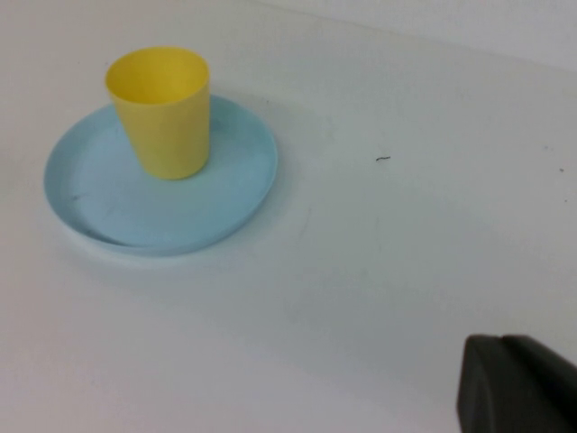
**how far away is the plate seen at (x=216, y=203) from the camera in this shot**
It's roughly 17.3 inches from the lens.

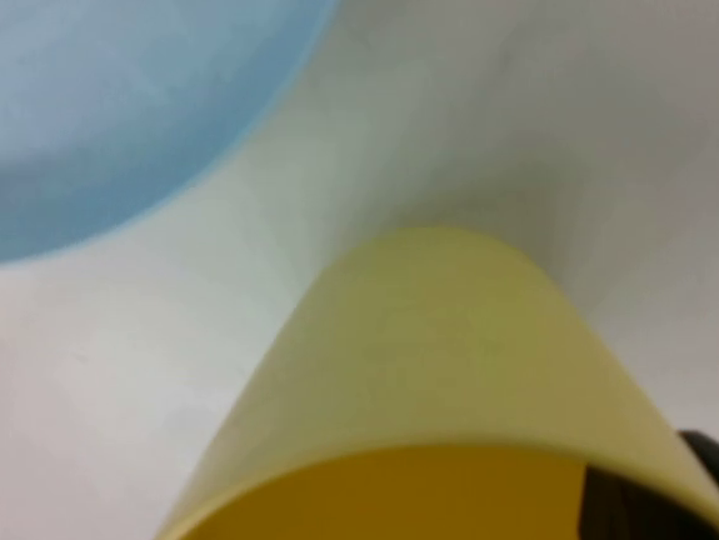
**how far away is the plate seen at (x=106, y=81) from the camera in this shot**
It's roughly 6.9 inches from the lens.

